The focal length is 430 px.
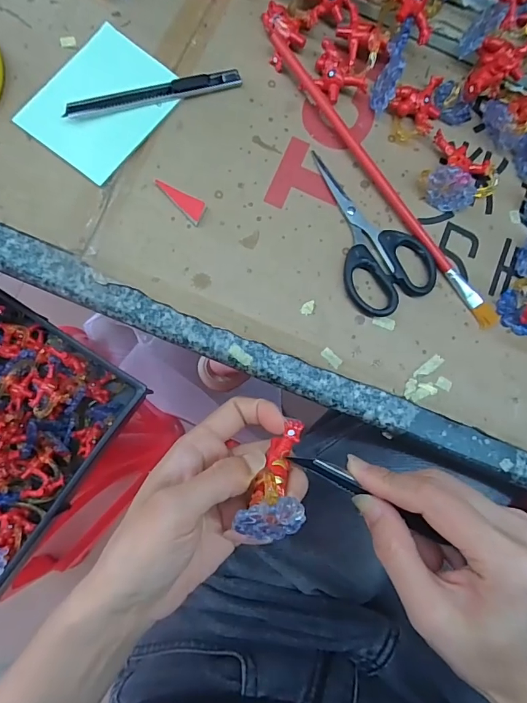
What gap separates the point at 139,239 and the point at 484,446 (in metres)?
0.282

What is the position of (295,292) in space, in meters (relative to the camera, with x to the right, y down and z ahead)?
(0.023, -0.041, 0.298)

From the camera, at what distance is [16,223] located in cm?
28.8

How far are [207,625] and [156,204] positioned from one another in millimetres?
328

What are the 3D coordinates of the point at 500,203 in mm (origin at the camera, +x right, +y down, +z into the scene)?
(184, -114, 329)

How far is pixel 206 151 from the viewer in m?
0.306

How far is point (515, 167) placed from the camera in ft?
1.095

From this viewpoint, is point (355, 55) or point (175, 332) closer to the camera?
point (175, 332)

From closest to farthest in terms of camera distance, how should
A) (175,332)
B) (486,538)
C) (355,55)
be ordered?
1. (486,538)
2. (175,332)
3. (355,55)

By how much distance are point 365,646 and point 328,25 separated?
0.477 meters

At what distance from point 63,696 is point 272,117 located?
380mm

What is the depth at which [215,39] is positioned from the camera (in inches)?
12.73

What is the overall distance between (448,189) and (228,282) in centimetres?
17.3

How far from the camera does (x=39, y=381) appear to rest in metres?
0.459

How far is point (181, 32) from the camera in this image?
0.320m

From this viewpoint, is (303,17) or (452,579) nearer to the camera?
(452,579)

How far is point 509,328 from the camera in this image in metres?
0.311

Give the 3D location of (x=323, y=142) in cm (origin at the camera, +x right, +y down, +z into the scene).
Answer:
(4.5, -15.6, 31.9)

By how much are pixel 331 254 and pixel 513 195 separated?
157 millimetres

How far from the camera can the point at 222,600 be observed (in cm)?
34.1

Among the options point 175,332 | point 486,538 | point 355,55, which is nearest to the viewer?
point 486,538

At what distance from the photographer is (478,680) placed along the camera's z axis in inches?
7.84

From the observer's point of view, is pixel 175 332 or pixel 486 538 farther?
pixel 175 332
